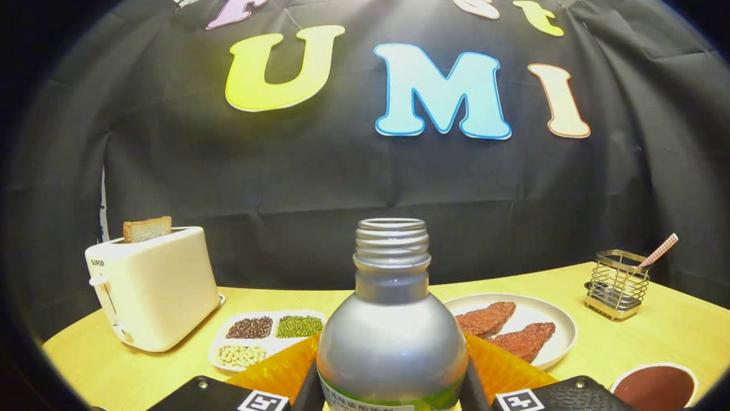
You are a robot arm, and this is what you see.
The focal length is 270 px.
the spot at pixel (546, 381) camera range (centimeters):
6.3
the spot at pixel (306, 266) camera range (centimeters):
55.2
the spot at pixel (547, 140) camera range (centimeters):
55.0
